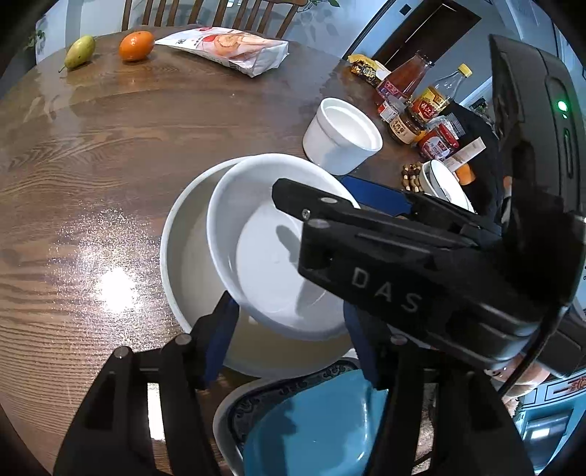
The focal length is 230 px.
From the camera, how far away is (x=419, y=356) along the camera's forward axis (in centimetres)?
6.2

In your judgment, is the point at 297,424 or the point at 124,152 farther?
the point at 124,152

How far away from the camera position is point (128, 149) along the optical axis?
0.163 metres

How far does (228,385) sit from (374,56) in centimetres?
388.4

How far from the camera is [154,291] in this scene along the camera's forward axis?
137mm

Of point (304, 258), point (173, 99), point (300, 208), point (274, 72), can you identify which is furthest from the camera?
point (274, 72)

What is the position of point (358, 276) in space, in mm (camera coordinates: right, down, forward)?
(18, 11, 61)

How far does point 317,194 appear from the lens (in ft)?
0.334

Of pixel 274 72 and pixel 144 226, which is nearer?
pixel 144 226

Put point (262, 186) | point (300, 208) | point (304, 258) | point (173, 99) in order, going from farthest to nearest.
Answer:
1. point (173, 99)
2. point (262, 186)
3. point (300, 208)
4. point (304, 258)

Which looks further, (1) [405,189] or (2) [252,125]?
(1) [405,189]

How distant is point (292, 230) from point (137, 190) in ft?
0.455

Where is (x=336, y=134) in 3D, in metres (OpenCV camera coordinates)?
(0.041, -0.102, 0.202)

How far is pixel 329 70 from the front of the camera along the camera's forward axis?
431 mm

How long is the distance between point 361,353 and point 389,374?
0.065 ft

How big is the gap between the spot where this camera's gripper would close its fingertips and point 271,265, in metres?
0.028

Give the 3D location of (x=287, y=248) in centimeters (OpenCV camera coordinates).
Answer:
(-0.5, 0.7, 15.6)

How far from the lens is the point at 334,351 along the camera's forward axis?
128 millimetres

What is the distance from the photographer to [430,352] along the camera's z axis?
0.065 metres

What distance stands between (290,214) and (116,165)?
17.8cm

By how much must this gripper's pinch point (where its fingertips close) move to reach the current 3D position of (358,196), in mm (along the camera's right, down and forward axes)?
(49, -67, 33)

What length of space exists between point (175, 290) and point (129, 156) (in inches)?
6.05

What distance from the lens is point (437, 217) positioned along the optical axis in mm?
117

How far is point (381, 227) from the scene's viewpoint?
70 mm

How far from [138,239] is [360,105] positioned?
1.520ft

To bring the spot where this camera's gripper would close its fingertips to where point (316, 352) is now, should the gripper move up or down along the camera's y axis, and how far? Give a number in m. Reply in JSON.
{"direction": "down", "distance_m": 0.036}

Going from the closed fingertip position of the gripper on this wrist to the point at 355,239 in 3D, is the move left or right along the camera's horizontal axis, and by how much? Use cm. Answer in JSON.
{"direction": "right", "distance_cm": 1.8}
